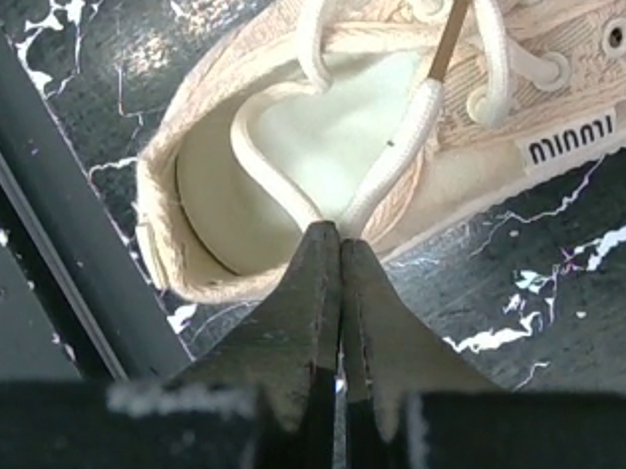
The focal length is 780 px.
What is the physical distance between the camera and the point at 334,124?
0.591 feet

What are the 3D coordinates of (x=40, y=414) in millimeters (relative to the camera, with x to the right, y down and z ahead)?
(-12, 8, 35)

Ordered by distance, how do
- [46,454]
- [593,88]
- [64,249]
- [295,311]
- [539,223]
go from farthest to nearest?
1. [64,249]
2. [539,223]
3. [593,88]
4. [295,311]
5. [46,454]

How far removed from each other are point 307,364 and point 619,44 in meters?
0.12

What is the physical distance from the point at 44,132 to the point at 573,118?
19.9 centimetres

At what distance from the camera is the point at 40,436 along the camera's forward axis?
3.5 cm

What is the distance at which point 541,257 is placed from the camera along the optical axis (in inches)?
9.41

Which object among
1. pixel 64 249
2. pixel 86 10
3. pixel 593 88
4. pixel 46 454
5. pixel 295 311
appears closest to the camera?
pixel 46 454

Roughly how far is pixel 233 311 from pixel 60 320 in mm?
71

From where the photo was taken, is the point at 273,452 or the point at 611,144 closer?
the point at 273,452

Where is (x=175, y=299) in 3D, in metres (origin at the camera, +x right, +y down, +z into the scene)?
(-0.049, 0.023, 0.285)

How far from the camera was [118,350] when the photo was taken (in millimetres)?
303

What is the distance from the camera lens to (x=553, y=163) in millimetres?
172

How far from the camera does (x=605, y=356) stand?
0.24 metres

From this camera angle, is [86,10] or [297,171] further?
[86,10]

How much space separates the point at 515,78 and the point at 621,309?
0.342 feet

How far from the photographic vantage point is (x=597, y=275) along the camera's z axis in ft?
0.77

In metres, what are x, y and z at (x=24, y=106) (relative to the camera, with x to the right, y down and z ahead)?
(-0.107, -0.048, 0.291)

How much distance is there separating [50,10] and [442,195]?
6.89 inches

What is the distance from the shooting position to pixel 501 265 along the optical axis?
244mm

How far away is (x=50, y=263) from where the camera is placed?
0.30 metres

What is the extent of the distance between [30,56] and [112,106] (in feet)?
0.12
